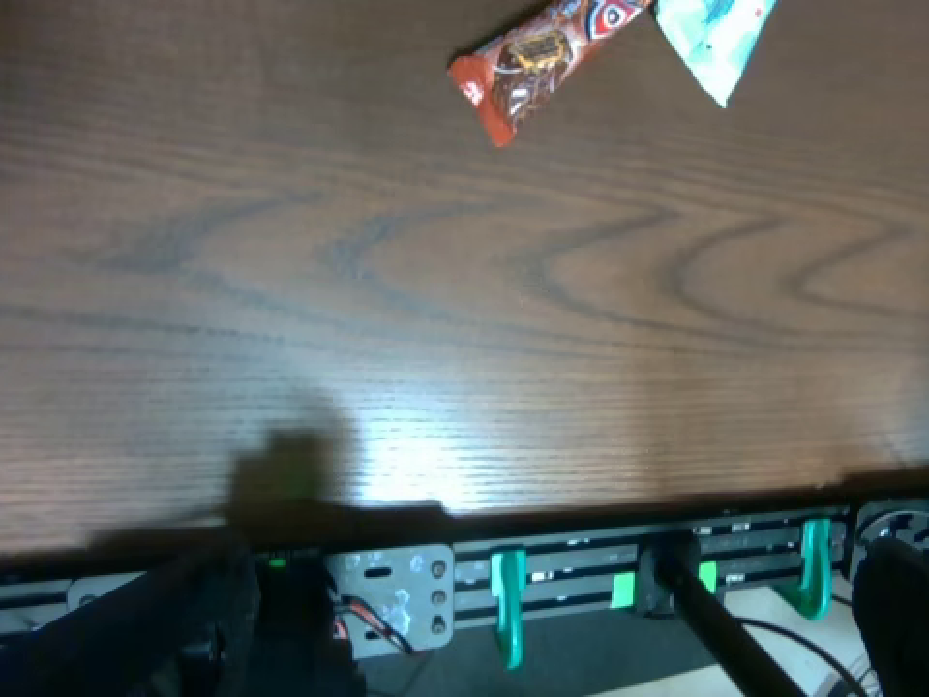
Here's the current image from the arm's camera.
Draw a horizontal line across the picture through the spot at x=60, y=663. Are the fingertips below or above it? Above.
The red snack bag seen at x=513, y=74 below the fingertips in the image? No.
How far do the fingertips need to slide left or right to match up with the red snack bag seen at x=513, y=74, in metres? Left: 0.02 m.
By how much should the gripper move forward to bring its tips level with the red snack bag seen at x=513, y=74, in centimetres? Approx. 31 cm.
